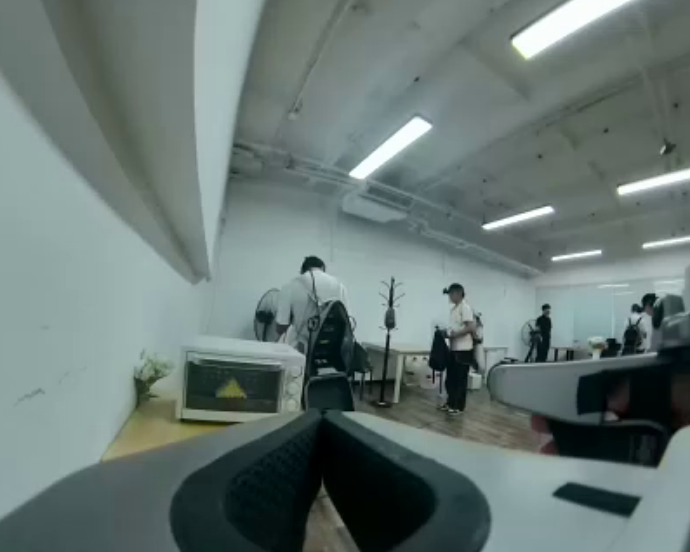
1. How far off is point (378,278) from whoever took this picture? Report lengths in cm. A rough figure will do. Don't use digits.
Four hundred thirty-nine centimetres
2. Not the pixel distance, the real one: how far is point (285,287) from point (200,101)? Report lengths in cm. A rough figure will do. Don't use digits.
One hundred twenty-seven centimetres
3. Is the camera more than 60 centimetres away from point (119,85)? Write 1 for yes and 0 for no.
0
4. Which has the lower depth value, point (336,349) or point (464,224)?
Point (336,349)
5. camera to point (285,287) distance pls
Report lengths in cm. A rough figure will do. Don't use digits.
One hundred fifty-nine centimetres
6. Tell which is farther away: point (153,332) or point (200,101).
Point (153,332)
